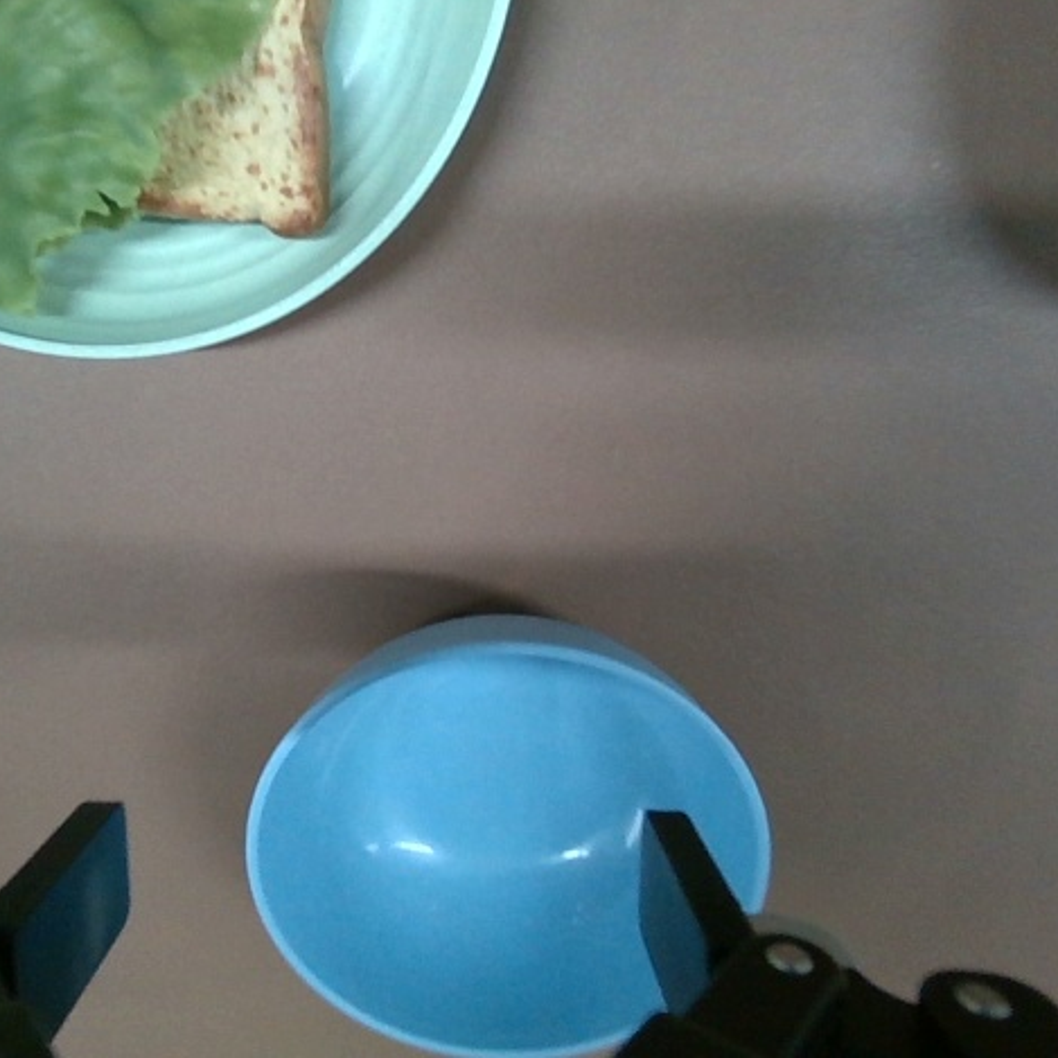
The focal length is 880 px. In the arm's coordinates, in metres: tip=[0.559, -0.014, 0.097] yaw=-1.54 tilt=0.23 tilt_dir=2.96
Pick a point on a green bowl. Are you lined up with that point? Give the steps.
Green bowl: at (145, 289)
Where the gripper would land: (422, 624)
Error right in the image ≈ -0.067 m
Error up in the image ≈ 0.100 m
Image right, in the arm's axes = (cos(yaw), sin(yaw)) = (cos(-1.54), sin(-1.54)) = (0.031, -1.000)
Image up, in the arm's axes = (-sin(yaw), cos(yaw)) = (1.000, 0.031)
Move = error right * image right + error up * image up = -0.067 * (0.031, -1.000) + 0.100 * (1.000, 0.031) = (0.098, 0.070) m
Target = tip + move = (0.559, -0.014) + (0.098, 0.070) = (0.657, 0.056) m
Length of the move = sqrt(0.098^2 + 0.070^2) = 0.120 m
Lined up (within 0.02 m)? 0.120 >= 0.02, so no
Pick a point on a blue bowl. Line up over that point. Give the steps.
Blue bowl: at (445, 822)
Where the gripper would land: (422, 624)
Error right in the image ≈ 0.007 m
Error up in the image ≈ -0.066 m
Image right, in the arm's axes = (cos(yaw), sin(yaw)) = (cos(-1.54), sin(-1.54)) = (0.031, -1.000)
Image up, in the arm's axes = (-sin(yaw), cos(yaw)) = (1.000, 0.031)
Move = error right * image right + error up * image up = 0.007 * (0.031, -1.000) + (-0.066) * (1.000, 0.031) = (-0.066, -0.009) m
Target = tip + move = (0.559, -0.014) + (-0.066, -0.009) = (0.493, -0.023) m
Length of the move = sqrt((-0.066)^2 + (-0.009)^2) = 0.067 m
Lined up already (within 0.02 m)? 0.067 >= 0.02, so no
